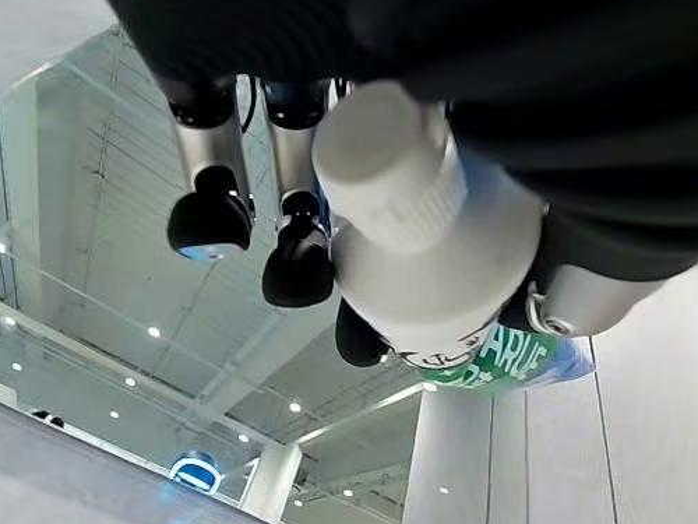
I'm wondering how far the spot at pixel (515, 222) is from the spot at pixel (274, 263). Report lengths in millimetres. Somewhere around 60 millimetres.
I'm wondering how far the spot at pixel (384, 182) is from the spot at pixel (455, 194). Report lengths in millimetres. Somewhere around 18 millimetres.
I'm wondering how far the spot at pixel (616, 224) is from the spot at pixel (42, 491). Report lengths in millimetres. Somewhere around 416 millimetres.
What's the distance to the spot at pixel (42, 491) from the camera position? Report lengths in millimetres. Looks like 322 millimetres.
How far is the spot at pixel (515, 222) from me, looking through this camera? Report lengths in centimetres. About 9.1 centimetres.
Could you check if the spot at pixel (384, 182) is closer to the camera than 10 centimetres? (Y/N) Y
